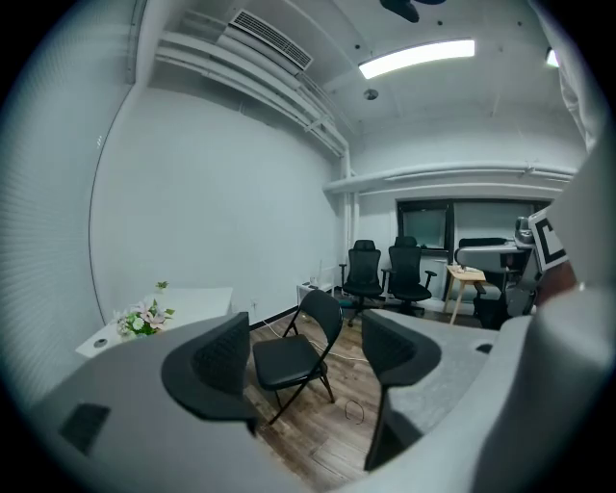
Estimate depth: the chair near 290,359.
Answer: 0.75m
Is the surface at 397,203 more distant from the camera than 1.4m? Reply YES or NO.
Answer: YES
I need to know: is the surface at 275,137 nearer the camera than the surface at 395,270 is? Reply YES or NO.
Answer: YES
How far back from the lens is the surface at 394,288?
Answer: 1.82m
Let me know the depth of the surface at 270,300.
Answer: 1.77m
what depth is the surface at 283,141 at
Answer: 1.84m
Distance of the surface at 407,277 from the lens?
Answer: 1.93m
